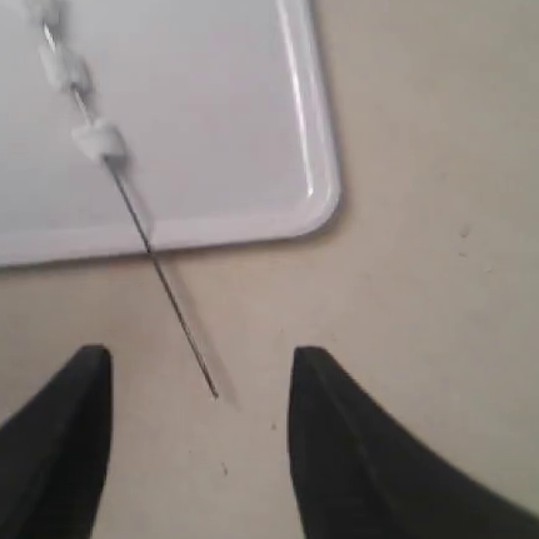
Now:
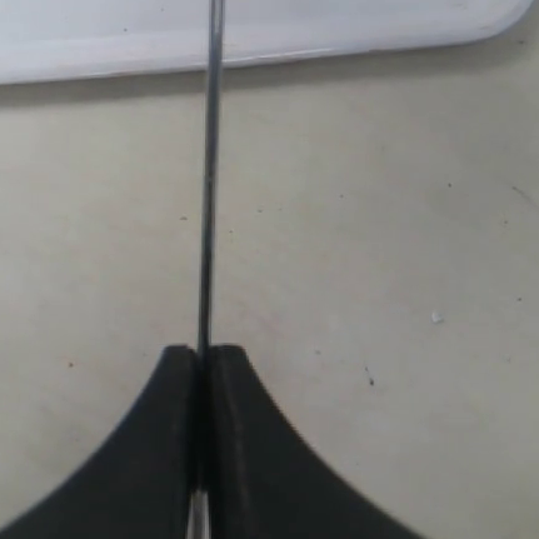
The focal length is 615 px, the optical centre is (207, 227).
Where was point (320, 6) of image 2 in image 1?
[193, 211]
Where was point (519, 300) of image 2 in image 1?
hidden
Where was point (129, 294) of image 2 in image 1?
hidden
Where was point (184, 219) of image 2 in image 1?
hidden
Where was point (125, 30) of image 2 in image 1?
[56, 228]
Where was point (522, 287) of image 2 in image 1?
hidden
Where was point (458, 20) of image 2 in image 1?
[285, 223]
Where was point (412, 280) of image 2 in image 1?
[252, 406]
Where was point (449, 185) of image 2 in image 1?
[279, 338]
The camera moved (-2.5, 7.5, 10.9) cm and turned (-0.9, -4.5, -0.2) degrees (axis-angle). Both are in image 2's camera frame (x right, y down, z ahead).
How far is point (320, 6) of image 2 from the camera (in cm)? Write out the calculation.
In image 1: (193, 211)
Lens distortion: small
With the camera's turn undone = (193, 211) rotated by (0.9, 4.5, 0.2) degrees = (241, 201)
Disparity in y = 201 − 6 = 195 px
Pixels from centre = 201 − 227 = -26 px
Depth = (focal length × move down − pixels from centre × move ahead) / disparity = (615 × 7.5 − (-26) × 10.9) / 195 = (4612.5 − (-283.4)) / 195 = 4895.9 / 195 = 25.1 cm
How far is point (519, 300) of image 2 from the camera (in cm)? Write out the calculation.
In image 1: hidden, so can't triangulate
Depth ≈ 23.4 cm
